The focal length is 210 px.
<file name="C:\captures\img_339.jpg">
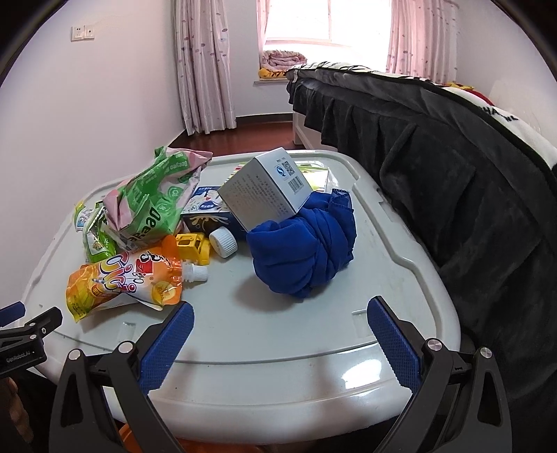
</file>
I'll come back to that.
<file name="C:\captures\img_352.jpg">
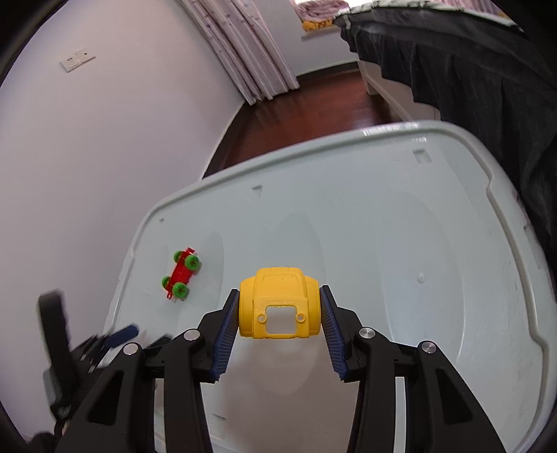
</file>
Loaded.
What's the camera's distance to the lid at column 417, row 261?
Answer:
15.9 centimetres
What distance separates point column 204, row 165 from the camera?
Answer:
111.6 centimetres
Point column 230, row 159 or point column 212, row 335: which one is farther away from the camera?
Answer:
point column 230, row 159
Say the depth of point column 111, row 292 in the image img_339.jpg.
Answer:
14.9 centimetres
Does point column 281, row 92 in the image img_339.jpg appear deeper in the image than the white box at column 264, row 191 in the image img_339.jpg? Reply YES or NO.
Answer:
YES
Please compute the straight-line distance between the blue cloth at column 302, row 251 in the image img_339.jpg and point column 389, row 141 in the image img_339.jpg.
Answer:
26.8 centimetres
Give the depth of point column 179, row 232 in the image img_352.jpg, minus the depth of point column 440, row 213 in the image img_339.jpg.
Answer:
14.3 centimetres
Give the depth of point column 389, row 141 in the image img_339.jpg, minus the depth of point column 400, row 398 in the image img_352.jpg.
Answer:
17.7 centimetres
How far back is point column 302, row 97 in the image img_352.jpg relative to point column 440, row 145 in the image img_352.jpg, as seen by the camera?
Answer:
118.1 centimetres
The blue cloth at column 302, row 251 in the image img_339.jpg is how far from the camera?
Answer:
15.9 centimetres
